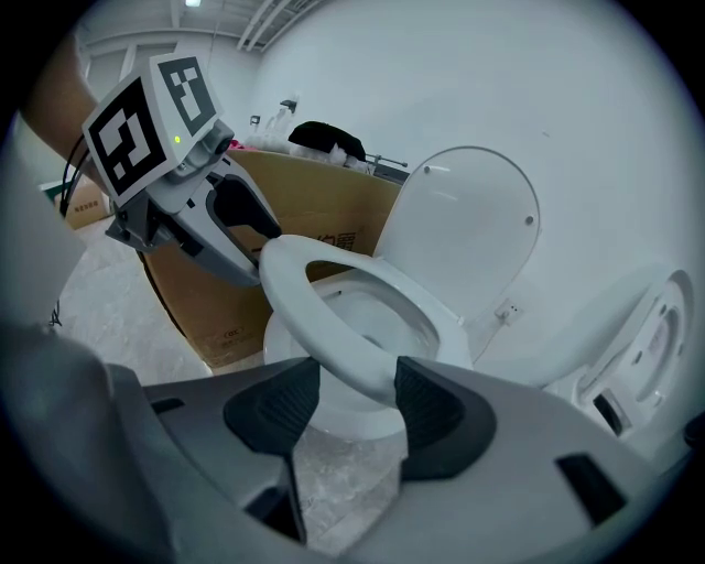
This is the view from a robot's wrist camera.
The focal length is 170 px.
pixel column 221, row 169 observed depth ... 112 millimeters.
camera-to-pixel column 481, row 260 distance ... 333 millimeters.
pixel column 337, row 339 z-depth ... 105 millimeters.
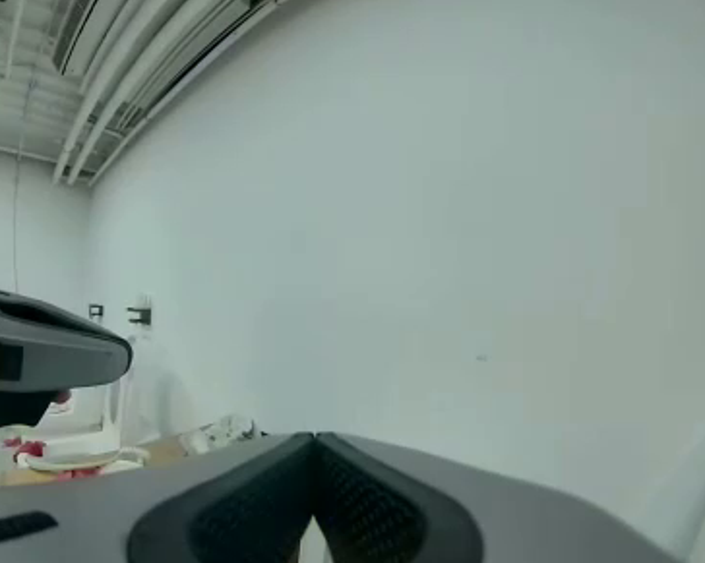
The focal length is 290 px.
pixel column 432, row 407 observed depth ... 656 millimeters.
camera-to-pixel column 562, row 291 distance ... 554 millimeters.
pixel column 415, row 109 z-depth ... 754 millimeters.
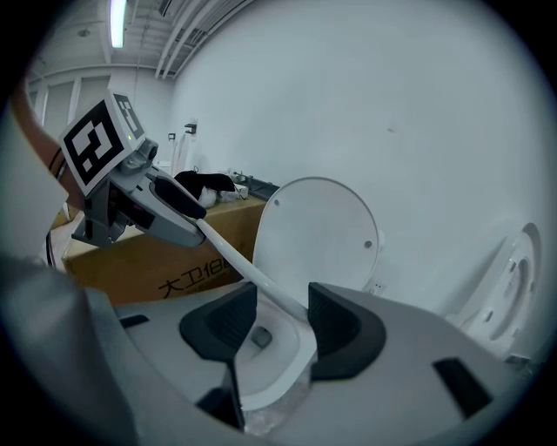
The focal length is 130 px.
pixel column 300, row 289 observed depth ... 396 millimeters.
camera-to-pixel column 209, row 199 distance ... 434 millimeters.
pixel column 327, row 179 z-depth ... 304 millimeters.
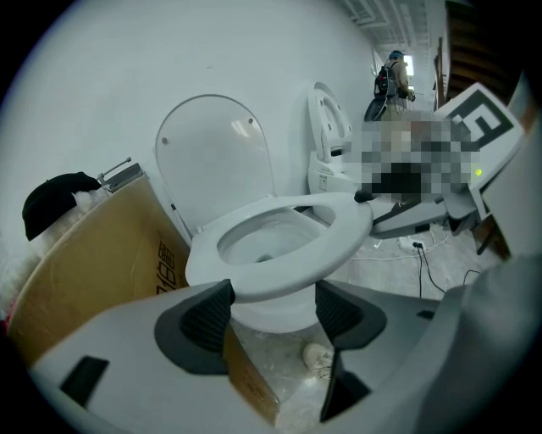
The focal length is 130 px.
pixel column 200, row 171 observed depth ... 343 millimeters.
camera-to-pixel column 256, row 285 distance ... 89 millimeters.
pixel column 320, row 178 z-depth ... 795 millimeters.
